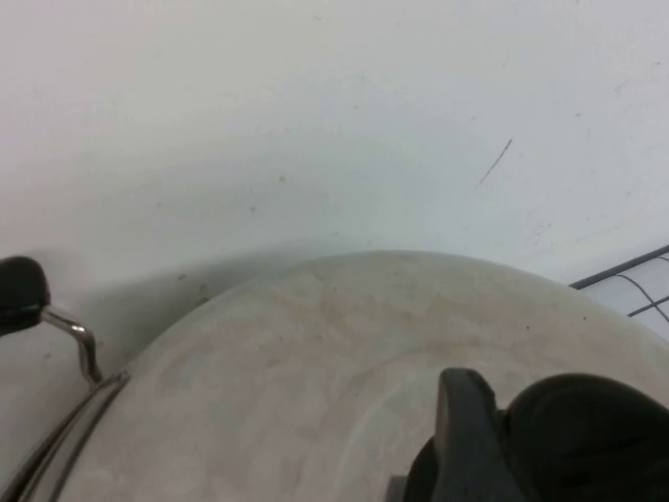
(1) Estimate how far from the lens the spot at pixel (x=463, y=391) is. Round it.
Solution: approximately 0.10 metres
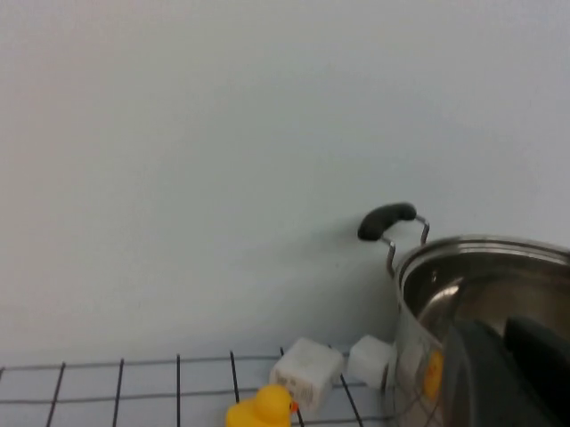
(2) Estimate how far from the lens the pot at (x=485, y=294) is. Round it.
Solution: approximately 0.51 metres
